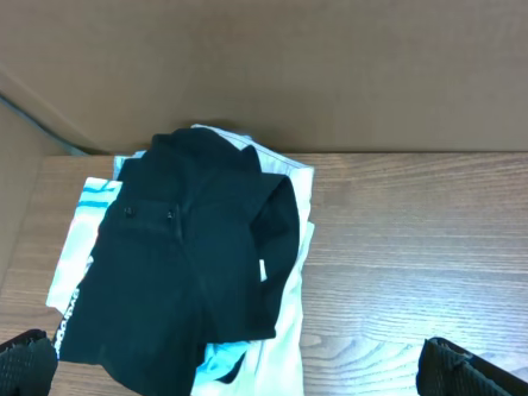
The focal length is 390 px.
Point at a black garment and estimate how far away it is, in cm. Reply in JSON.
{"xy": [202, 215], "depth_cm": 34.3}
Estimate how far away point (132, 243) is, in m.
0.346
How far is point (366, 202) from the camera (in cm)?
52.1
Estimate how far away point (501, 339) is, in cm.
42.7
